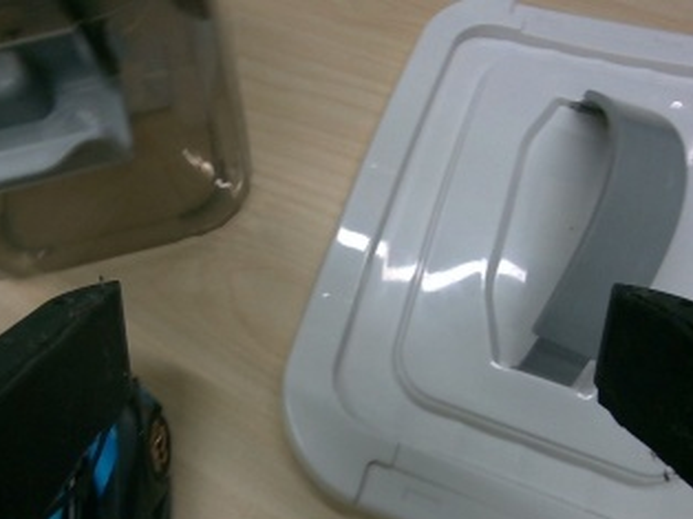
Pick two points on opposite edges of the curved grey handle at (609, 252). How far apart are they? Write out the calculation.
Actual size ≈ 9.2 cm
Edge pixels: (584, 365), (641, 108)
Apparent size = √((641 − 584)² + (365 − 108)²) = 263 px
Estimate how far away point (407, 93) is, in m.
0.22
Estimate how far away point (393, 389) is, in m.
0.17
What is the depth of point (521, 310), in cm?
18.0
